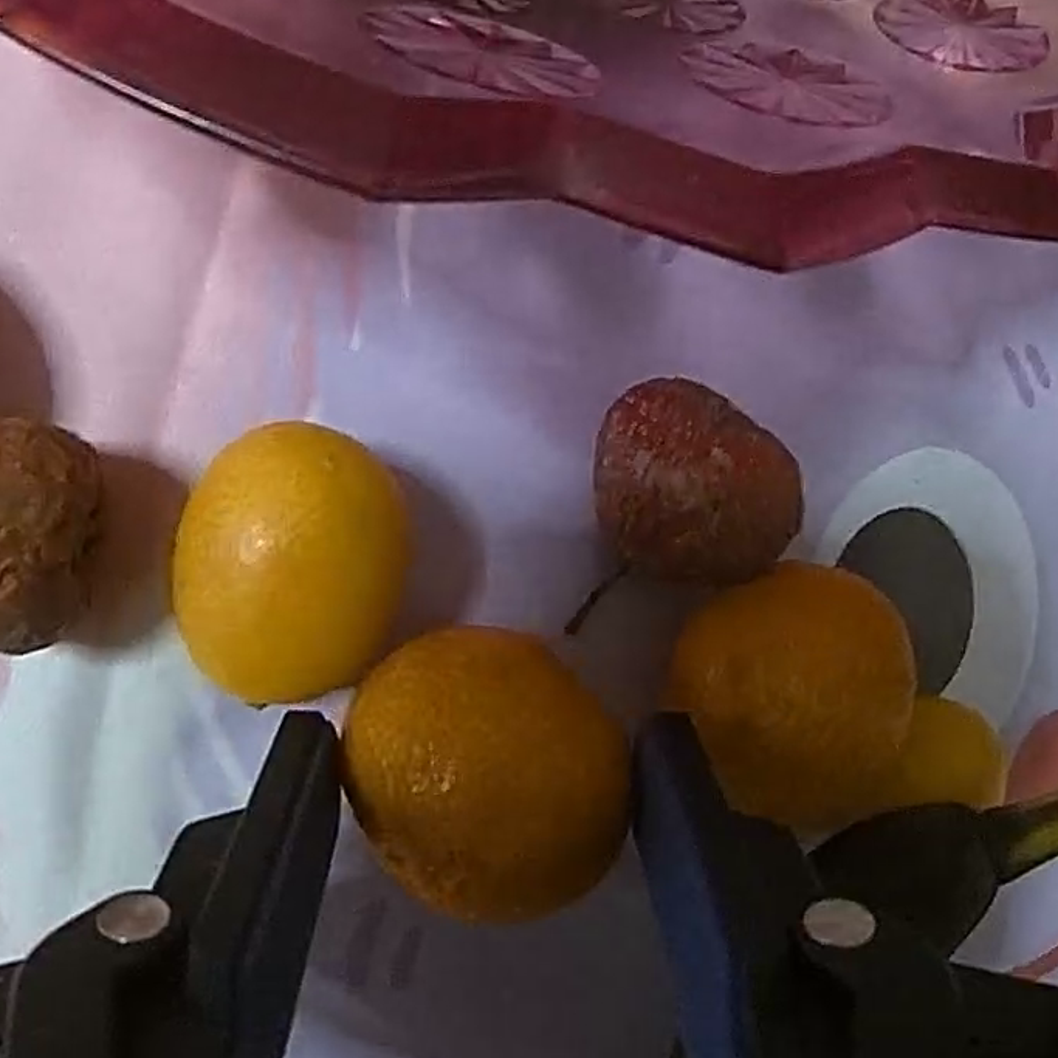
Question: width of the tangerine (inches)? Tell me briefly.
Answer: 1.4 in or so.

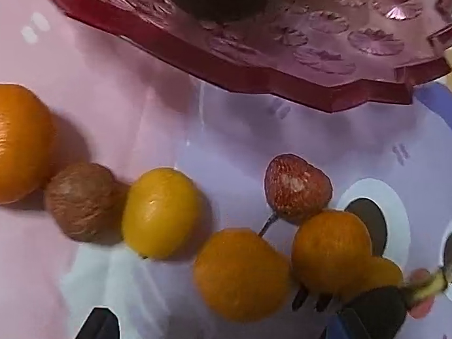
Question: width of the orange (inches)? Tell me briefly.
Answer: 1.6 in or so.

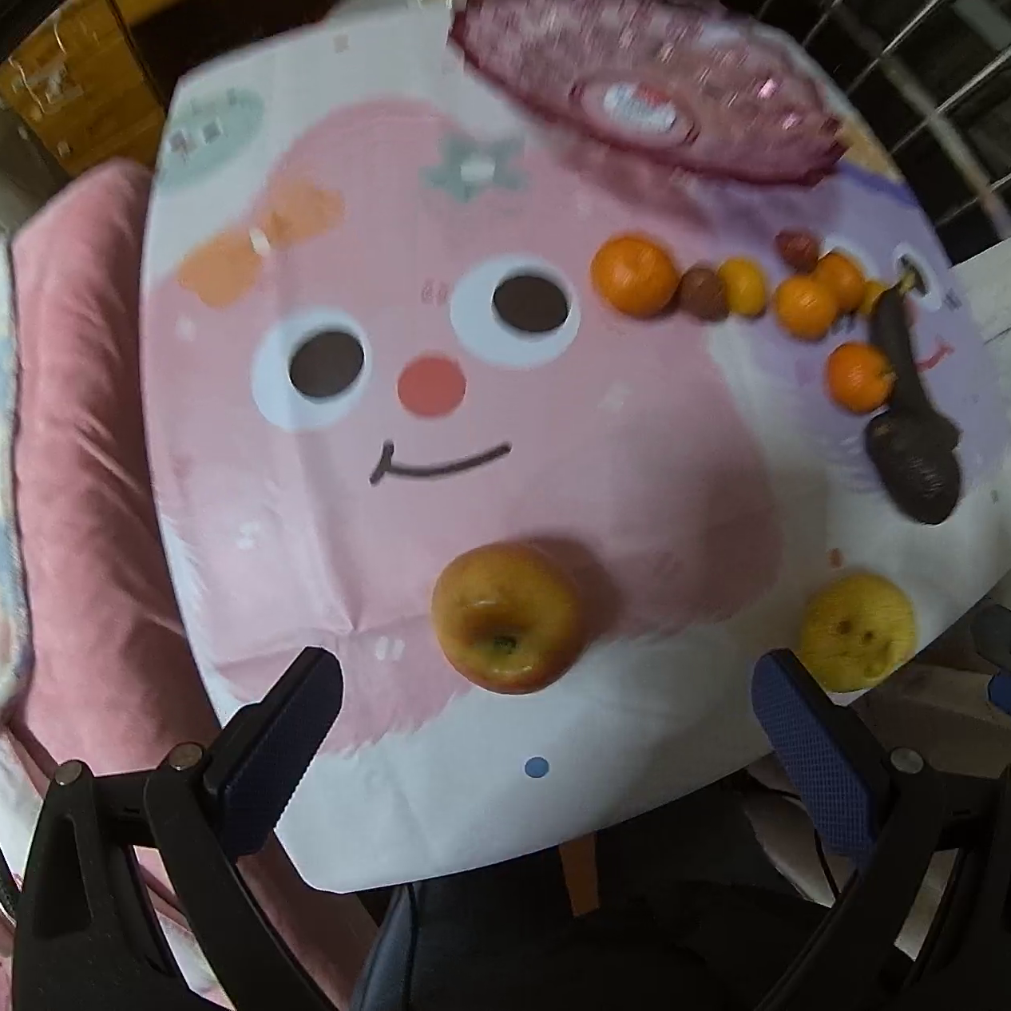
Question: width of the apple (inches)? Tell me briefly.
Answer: 2.4 in or so.

